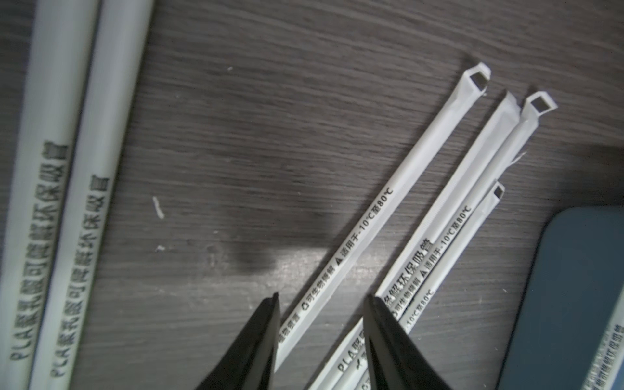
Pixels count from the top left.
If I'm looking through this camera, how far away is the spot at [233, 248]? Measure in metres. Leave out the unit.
0.104
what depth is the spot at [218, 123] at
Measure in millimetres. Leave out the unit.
91
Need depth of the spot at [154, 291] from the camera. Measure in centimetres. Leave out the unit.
10.1
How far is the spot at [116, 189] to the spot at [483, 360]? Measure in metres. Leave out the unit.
0.253
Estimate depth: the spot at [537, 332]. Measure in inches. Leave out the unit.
5.7
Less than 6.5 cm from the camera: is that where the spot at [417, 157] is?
No.
